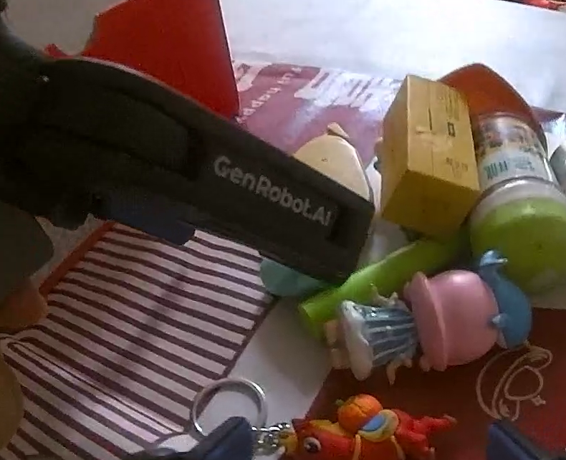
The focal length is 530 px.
Query: how far away is the red horse keychain at (x=361, y=451) from the camera in this shot
[A] 156 millimeters
[B] 500 millimeters
[C] 230 millimeters
[D] 339 millimeters
Result: A
Query: Give me the range from the camera to the surface at (x=174, y=291).
[A] 1200 millimeters
[B] 242 millimeters
[C] 412 millimeters
[D] 704 millimeters
Result: B
Query: I need to know if the surface at (x=179, y=350) is closer than 100 millimeters to the camera.
[A] No
[B] Yes
Result: A
Query: depth of the surface at (x=311, y=63)
[A] 73 millimeters
[B] 226 millimeters
[C] 397 millimeters
[D] 129 millimeters
Result: C
Query: Compute the depth of the surface at (x=543, y=157) in camera coordinates.
[A] 210 millimeters
[B] 408 millimeters
Result: A
Query: What is the true 3D distance from the red horse keychain at (x=361, y=451) to the surface at (x=506, y=73)?
[A] 484 millimeters
[B] 1244 millimeters
[C] 776 millimeters
[D] 302 millimeters
Result: D
Query: Guess how far the surface at (x=524, y=349) is from the lens.
[A] 297 millimeters
[B] 183 millimeters
[C] 484 millimeters
Result: B
